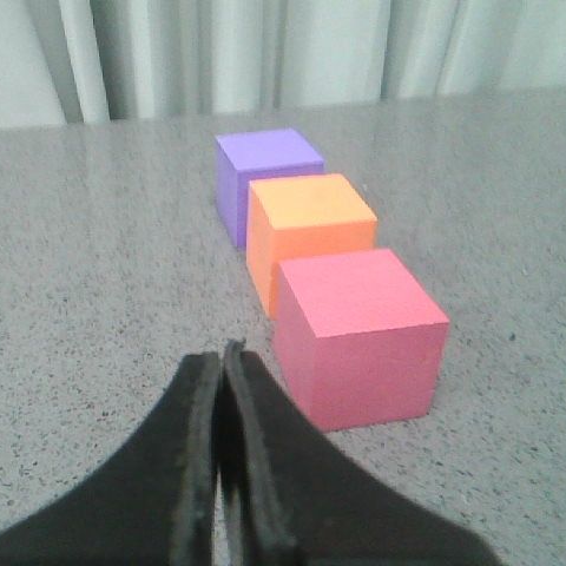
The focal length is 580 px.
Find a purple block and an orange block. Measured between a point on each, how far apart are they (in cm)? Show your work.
Purple block: at (269, 153), depth ≈ 39.0 cm
Orange block: at (314, 215), depth ≈ 31.6 cm
Offset in the image plane ≈ 5.0 cm
Depth offset = 39.0 - 31.6 = 7.4 cm
Distance = sqrt(offset in the image plane^2 + depth offset^2) = sqrt(5.0^2 + 7.4^2) = 8.9 cm
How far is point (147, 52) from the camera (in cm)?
57.4
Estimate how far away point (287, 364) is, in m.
0.288
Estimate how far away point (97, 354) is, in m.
0.313
